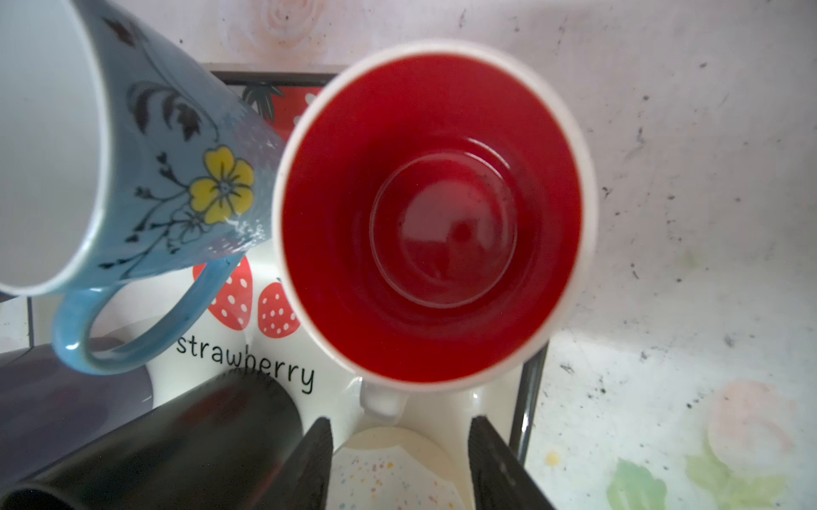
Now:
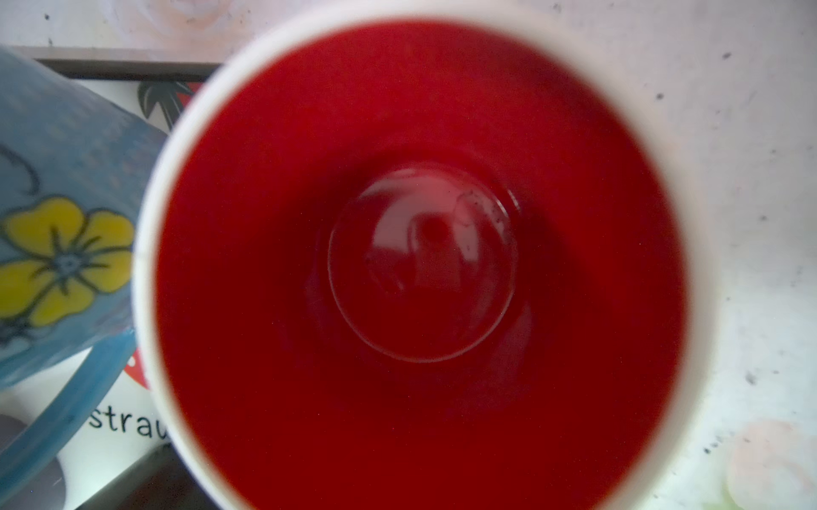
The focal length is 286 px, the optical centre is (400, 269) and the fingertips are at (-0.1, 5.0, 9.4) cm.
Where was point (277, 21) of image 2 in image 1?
[345, 42]
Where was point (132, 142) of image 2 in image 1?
[253, 122]
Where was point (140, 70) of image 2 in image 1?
[244, 78]
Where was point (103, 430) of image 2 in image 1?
[186, 355]
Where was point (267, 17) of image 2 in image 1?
[337, 39]
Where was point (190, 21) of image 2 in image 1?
[281, 42]
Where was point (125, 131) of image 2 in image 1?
[249, 114]
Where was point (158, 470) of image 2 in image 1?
[226, 386]
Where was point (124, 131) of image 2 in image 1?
[249, 114]
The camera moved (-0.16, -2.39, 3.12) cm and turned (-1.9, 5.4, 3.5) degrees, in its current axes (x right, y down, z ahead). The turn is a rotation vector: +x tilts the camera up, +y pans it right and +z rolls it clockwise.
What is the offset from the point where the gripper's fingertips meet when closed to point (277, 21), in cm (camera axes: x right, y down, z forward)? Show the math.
Same point in image 1: (345, 42)
Lens distortion: small, but non-square pixels can throw off triangulation
Depth ≈ 11.8 cm
Right of the camera ≈ -5.1 cm
Down from the camera ≈ -9.6 cm
Offset = (right, down, depth) − fingertips = (-5.1, -9.6, 11.8) − (-0.1, 5.0, 9.4) = (-5.0, -14.6, 2.4) cm
Between the fingers? no
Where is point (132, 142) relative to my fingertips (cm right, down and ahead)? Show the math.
Same point in image 1: (253, 122)
Lens distortion: small
With the camera's turn undone = (253, 122) rotated by (1.9, -5.4, -3.5) degrees = (204, 112)
Shift in x = 204 − 132 = 72 px
Pixels from centre = 204 − 400 = -196 px
Depth = (focal length × move right − pixels from centre × move ahead) / shift = (286 × (-0.16) − (-196) × 3.12) / 72 = (-45.76 − (-611.52)) / 72 = 565.76 / 72 = 7.9 cm
Right of the camera ≈ -7.3 cm
Down from the camera ≈ -3.3 cm
Offset = (right, down, depth) − fingertips = (-7.3, -3.3, 7.9) − (-0.1, 5.0, 9.4) = (-7.2, -8.3, -1.5) cm
Between the fingers? no
